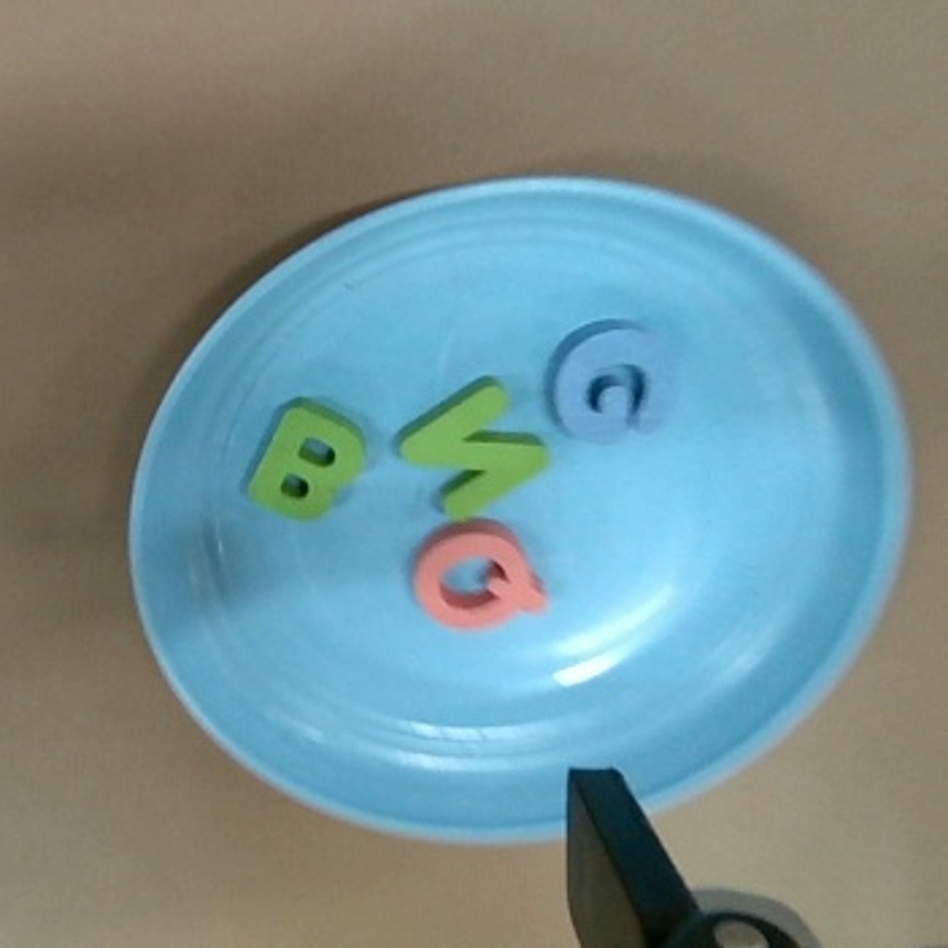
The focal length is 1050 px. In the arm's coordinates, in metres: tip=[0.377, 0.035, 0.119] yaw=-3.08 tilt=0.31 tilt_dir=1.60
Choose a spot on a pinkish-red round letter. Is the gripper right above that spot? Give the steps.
Pinkish-red round letter: pixel (476, 573)
Where the gripper would land: (284, 459)
Gap right in the image: about 0.053 m
Gap up in the image: about -0.039 m
Image right, in the arm's axes = (cos(yaw), sin(yaw)) = (cos(-3.08), sin(-3.08)) = (-0.998, -0.062)
Image up, in the arm's axes = (-sin(yaw), cos(yaw)) = (0.062, -0.998)
Move = gap right * image right + gap up * image up = 0.053 * (-0.998, -0.062) + (-0.039) * (0.062, -0.998) = (-0.055, 0.036) m
New position = tip + move = (0.377, 0.035) + (-0.055, 0.036) = (0.322, 0.071) m
Distance to move = sqrt((-0.055)^2 + 0.036^2) = 0.066 m
Lined up (within 0.02 m)? 0.066 >= 0.02, so no
